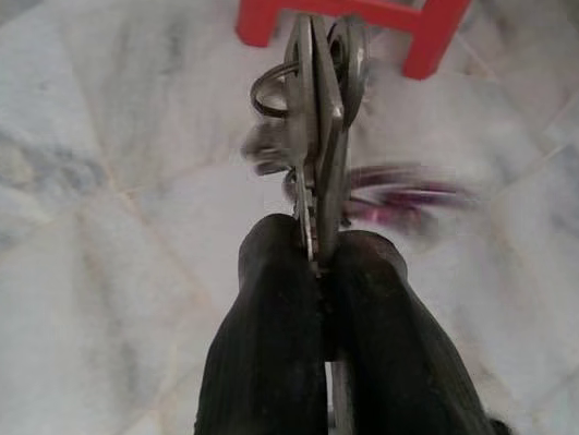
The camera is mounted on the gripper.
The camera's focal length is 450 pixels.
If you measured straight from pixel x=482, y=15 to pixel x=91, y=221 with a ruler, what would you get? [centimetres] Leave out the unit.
79.2
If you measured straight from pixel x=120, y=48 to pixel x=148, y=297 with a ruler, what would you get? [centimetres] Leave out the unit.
42.2
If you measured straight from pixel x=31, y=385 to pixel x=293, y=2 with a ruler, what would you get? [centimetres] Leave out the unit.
64.9
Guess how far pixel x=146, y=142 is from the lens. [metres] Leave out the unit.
0.693
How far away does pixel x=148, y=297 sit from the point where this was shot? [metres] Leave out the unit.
0.636
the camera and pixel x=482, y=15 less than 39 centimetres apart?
no
